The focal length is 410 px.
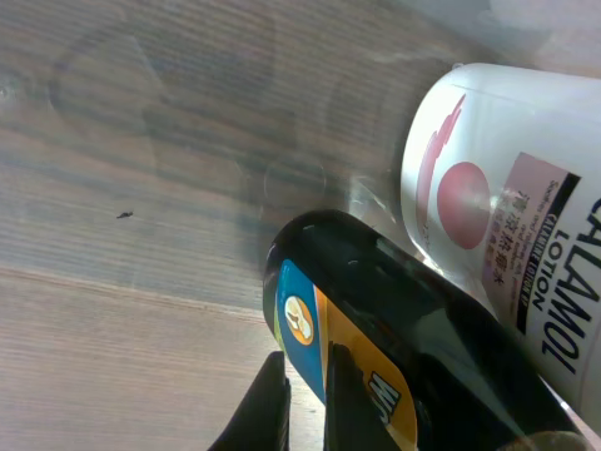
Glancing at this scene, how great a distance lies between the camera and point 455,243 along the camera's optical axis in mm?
106

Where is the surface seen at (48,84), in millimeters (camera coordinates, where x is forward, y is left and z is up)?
(110, 70, 39)

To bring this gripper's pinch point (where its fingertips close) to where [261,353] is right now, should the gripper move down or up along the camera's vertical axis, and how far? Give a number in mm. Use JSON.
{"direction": "down", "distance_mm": 19}

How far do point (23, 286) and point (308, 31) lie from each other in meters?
0.125

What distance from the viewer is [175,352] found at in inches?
6.31

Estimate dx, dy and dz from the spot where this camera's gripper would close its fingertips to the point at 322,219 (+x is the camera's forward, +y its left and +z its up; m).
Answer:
(0.034, -0.009, 0.036)

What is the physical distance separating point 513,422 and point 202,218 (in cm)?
10.3

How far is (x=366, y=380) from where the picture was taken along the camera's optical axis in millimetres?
95

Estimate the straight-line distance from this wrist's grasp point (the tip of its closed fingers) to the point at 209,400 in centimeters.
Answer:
9.8

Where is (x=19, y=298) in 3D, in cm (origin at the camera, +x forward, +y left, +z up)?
(13.7, 9.8, -2.5)

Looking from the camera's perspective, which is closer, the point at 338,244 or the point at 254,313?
the point at 338,244

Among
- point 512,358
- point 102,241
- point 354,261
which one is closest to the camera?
point 512,358

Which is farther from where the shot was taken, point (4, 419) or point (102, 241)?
point (4, 419)

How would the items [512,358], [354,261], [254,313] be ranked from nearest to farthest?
[512,358] → [354,261] → [254,313]

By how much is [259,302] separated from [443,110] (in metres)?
0.093

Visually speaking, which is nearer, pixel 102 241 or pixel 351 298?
pixel 351 298

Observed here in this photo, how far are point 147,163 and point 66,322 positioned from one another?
0.069m

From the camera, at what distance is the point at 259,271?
15.0 centimetres

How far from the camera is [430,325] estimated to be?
89mm

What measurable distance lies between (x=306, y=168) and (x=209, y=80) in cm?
4.1

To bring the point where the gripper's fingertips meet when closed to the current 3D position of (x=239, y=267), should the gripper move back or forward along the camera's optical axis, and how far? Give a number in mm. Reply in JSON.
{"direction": "forward", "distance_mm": 53}

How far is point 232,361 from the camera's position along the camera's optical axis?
168mm

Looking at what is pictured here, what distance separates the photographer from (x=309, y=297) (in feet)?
0.369

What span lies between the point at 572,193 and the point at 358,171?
0.074 m

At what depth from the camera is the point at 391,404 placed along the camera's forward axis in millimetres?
88

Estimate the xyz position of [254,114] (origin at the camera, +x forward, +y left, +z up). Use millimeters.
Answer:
(124, 14, 34)

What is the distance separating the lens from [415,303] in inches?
3.69
